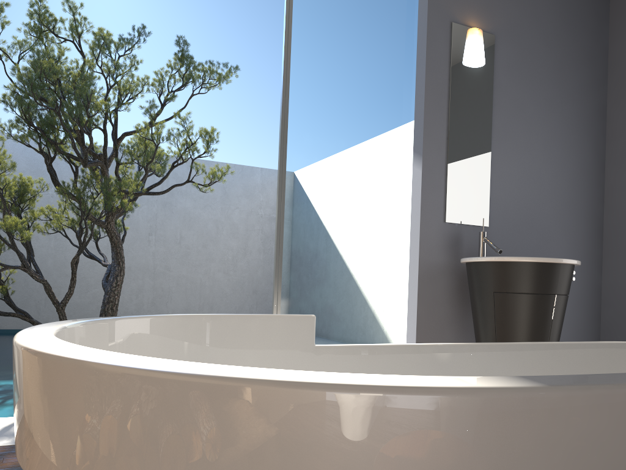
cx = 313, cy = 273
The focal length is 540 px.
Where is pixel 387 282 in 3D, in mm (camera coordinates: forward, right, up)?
(3357, 461, -51)

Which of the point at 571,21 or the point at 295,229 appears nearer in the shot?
the point at 295,229

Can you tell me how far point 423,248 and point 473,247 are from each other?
399 millimetres

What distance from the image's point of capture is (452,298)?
11.2 feet

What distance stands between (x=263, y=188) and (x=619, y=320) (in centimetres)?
641

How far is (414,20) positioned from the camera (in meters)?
3.45

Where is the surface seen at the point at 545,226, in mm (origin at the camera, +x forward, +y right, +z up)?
(3780, 1626, 336)

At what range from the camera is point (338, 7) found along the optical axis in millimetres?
3214

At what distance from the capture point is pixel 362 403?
401 millimetres

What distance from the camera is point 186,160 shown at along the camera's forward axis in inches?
194

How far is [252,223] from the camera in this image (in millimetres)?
9146

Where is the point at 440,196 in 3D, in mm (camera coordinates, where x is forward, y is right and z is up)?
(3389, 799, 485)

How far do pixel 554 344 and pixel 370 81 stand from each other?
87.1 inches

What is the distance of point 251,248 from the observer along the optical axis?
9134mm

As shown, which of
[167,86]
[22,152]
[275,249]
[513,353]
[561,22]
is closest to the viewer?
[513,353]

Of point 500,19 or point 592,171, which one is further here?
point 592,171

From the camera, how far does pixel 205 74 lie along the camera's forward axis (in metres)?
5.13

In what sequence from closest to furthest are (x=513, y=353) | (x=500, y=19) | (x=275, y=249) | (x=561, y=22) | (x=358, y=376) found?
1. (x=358, y=376)
2. (x=513, y=353)
3. (x=275, y=249)
4. (x=500, y=19)
5. (x=561, y=22)

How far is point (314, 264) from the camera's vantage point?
3.14 metres

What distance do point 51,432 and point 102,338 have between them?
1.38 ft

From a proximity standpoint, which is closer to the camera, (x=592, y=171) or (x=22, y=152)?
(x=592, y=171)

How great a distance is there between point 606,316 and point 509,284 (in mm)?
1595

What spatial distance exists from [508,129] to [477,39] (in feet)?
2.02
